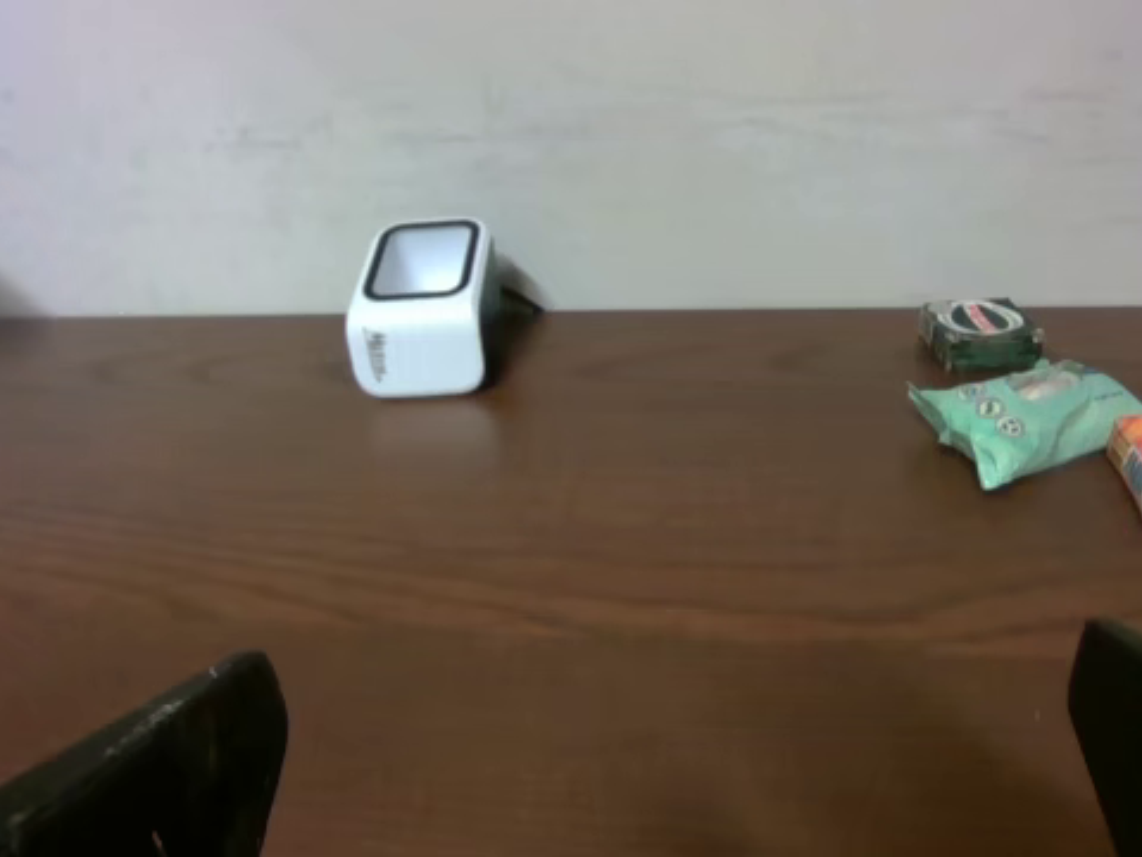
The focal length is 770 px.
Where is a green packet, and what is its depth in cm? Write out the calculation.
Location: (1033, 417)
Edges: (940, 440), (1138, 400)
Size in pixels = sqrt((1138 - 940)^2 + (440 - 400)^2) = 202 px
Actual size ≈ 10.9 cm
Distance = focal length * actual size / size in pixels = 770 * 10.9 / 202 = 41.5 cm
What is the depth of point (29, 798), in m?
0.063
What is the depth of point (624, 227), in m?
0.594
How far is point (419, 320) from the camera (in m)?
0.495
